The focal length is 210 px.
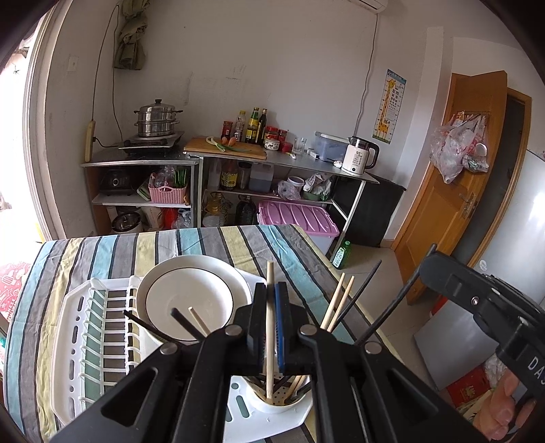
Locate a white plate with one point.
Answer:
(190, 303)

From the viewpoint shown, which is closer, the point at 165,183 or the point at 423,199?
the point at 165,183

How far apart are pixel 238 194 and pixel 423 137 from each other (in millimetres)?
1688

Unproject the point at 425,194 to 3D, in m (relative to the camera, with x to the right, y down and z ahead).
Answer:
(1.441, -0.369, 1.508)

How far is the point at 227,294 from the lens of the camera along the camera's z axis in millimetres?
266

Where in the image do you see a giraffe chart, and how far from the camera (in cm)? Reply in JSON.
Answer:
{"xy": [390, 102], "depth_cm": 130.8}

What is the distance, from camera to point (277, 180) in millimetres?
1554

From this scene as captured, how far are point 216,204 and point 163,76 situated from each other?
102.9 centimetres

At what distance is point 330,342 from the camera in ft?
0.229

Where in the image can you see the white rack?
(73, 341)

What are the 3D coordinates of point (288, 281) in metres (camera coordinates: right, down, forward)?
(0.039, 0.094, 0.411)

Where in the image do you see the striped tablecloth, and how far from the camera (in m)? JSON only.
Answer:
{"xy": [103, 249], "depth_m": 0.353}

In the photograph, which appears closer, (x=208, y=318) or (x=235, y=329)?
(x=235, y=329)

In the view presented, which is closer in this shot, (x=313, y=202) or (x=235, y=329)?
(x=235, y=329)

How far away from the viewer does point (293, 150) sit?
1.369 m

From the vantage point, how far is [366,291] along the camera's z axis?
1403mm

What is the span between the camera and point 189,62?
3.167ft

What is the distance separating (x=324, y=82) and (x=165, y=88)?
3.694 feet

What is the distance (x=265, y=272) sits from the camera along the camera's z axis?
16.51 inches

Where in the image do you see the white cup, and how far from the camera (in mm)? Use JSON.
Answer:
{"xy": [272, 404], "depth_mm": 163}

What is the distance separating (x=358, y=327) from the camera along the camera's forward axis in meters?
0.338

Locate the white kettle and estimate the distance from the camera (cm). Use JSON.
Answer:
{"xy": [360, 154], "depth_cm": 110.5}

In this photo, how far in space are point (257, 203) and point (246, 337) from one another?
1533 millimetres
